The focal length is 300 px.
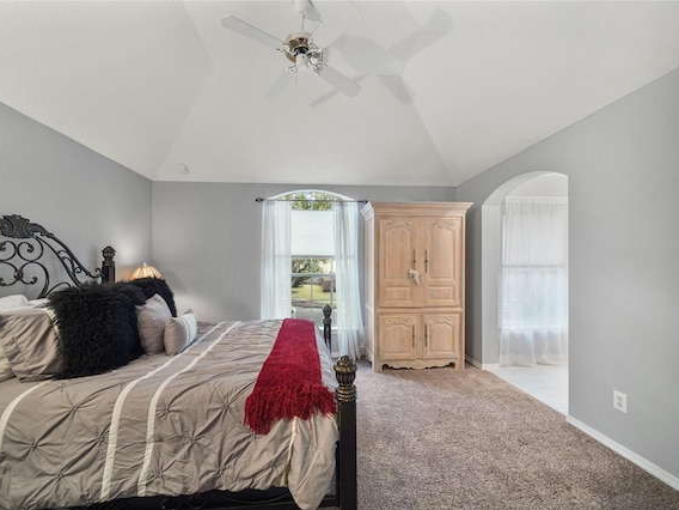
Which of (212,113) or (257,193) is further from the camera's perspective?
(257,193)

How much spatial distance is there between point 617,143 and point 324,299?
3.34 metres

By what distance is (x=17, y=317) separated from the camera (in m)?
1.45

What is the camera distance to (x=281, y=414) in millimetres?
1347

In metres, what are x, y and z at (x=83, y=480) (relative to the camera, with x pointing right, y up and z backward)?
(-1.11, -0.97, -1.26)

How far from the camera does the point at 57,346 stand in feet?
4.90

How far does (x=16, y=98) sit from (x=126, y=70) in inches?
28.6

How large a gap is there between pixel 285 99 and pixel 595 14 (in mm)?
2456

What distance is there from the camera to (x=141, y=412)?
1318 millimetres

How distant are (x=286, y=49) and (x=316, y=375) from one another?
1.95 meters

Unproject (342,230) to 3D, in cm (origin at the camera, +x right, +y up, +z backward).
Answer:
(3, 34, -416)

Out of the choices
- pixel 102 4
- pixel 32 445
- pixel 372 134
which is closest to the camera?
pixel 32 445

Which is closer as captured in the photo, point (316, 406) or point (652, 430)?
point (316, 406)

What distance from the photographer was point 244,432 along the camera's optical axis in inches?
53.5

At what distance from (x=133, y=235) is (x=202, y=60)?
2.07 metres

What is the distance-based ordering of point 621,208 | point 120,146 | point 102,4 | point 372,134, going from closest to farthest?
point 102,4
point 621,208
point 120,146
point 372,134

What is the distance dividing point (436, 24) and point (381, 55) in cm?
50

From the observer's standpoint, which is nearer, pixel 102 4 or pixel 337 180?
pixel 102 4

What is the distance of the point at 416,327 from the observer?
3.72 metres

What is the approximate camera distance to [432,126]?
342 centimetres

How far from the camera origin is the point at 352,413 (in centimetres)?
141

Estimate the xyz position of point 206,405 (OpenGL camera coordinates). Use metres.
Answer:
(-0.62, -0.69, -1.37)

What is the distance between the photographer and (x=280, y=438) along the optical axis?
1347 mm
